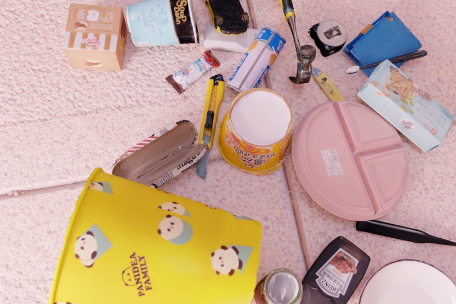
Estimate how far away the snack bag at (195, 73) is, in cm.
97.0
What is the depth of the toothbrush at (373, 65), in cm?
99.4
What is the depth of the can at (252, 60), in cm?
96.2
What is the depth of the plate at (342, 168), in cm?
91.9
